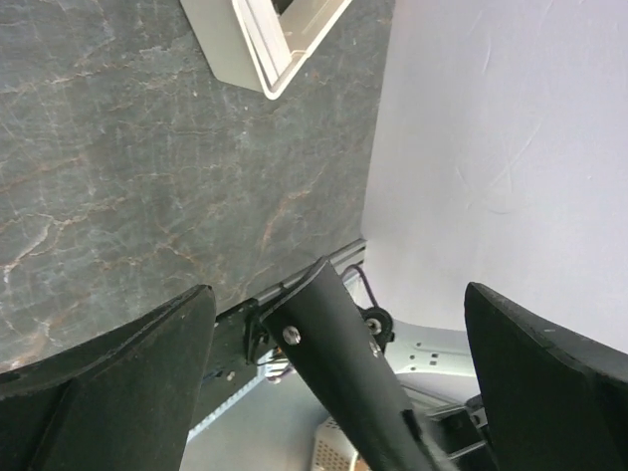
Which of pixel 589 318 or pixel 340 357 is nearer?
pixel 340 357

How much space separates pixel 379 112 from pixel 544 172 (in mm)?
308

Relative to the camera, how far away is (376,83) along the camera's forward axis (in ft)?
2.381

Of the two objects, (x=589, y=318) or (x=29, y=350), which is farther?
(x=589, y=318)

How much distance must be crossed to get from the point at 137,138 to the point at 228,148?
107 millimetres

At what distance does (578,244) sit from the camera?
26.81 inches

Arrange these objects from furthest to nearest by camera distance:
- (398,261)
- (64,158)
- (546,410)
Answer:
(398,261), (64,158), (546,410)

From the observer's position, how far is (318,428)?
848 mm

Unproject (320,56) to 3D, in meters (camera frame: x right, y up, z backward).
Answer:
(0.010, 0.224, -0.538)

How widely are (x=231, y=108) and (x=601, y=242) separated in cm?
61.5

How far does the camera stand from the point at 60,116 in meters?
0.272

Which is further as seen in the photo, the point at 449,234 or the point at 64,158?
the point at 449,234

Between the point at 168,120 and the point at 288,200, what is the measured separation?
22.3 centimetres

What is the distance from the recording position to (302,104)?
525 millimetres

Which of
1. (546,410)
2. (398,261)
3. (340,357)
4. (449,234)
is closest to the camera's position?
(546,410)

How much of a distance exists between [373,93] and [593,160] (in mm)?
370

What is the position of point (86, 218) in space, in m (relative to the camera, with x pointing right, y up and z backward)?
(-0.155, 0.012, -0.305)

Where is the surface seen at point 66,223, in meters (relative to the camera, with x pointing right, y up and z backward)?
(-0.162, 0.008, -0.293)

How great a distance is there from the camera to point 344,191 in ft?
2.328

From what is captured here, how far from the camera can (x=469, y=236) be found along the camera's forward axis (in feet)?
2.513

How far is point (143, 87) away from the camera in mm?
319

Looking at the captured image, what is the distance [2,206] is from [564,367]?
28.9 centimetres

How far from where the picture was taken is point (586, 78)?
2.073 ft
